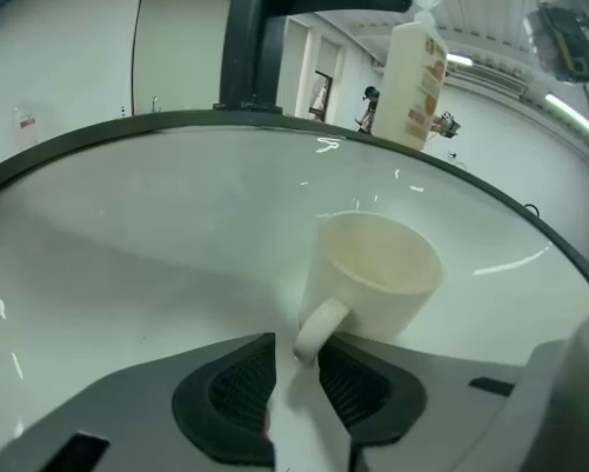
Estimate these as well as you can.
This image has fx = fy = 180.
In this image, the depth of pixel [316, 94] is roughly 3.09 meters.
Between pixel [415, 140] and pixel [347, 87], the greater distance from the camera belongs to pixel [347, 87].
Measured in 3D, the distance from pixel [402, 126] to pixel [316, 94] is 3.95 meters.
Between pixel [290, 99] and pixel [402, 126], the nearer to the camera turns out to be pixel [402, 126].
